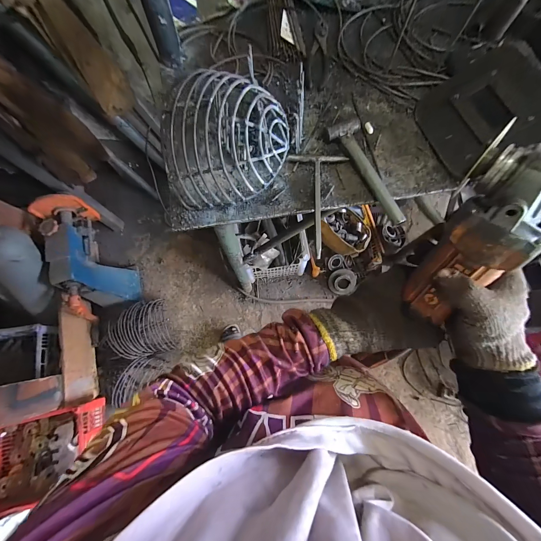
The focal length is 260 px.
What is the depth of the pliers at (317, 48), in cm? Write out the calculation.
Opposite edges: (320, 17), (310, 88)
Physical size across the view ≈ 16.6 cm
Size in pixels = √((320 - 310)² + (88 - 17)²) = 72 px
Distance from the camera = focal length × physical size / size in pixels = 260 × 16.6 / 72 = 59.9 cm
